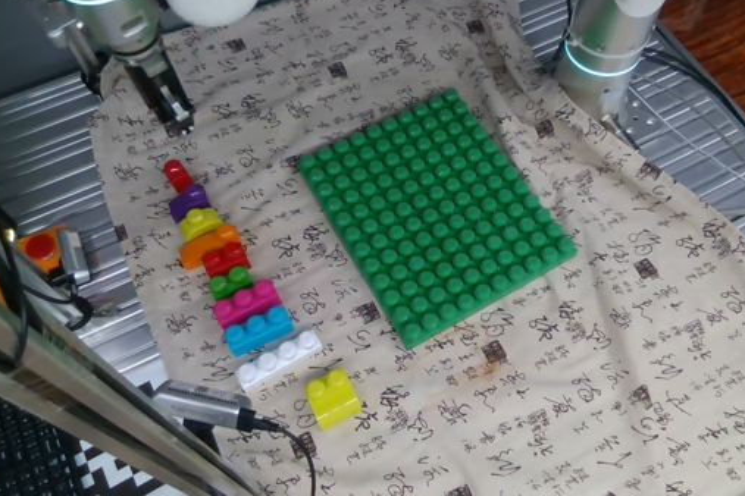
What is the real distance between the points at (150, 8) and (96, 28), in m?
0.07
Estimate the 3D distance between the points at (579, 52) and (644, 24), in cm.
10.9
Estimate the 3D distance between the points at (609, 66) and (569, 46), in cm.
7.3
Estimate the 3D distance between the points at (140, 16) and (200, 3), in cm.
16.7
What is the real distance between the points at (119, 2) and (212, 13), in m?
0.15
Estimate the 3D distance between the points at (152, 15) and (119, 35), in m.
0.04
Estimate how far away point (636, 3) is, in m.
0.94
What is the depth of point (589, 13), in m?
1.00
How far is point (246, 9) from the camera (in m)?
0.71
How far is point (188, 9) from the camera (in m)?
0.68
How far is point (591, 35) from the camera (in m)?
1.02
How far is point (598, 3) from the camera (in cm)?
97.4
